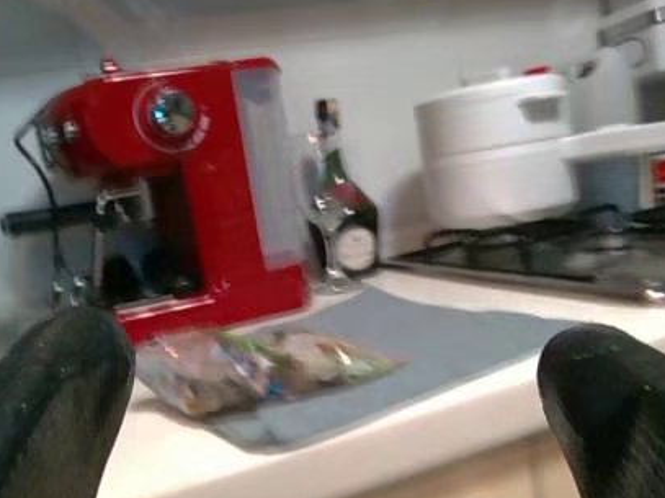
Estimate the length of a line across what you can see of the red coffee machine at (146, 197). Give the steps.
True size ≈ 25.9 cm
Opposite edges: (57, 211), (293, 176)
Size in the image = √((293 − 57)² + (211 − 176)²) = 239 px
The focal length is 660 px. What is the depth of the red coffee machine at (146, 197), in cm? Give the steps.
Depth = focal length × true size ÷ size in the image = 660 × 25.9 ÷ 239 = 71.5 cm
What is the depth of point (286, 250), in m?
0.705
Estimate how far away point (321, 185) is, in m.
0.832
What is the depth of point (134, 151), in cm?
63.8
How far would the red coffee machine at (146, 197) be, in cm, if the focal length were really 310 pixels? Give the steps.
Depth = focal length × true size ÷ size in the image = 310 × 25.9 ÷ 239 = 33.6 cm
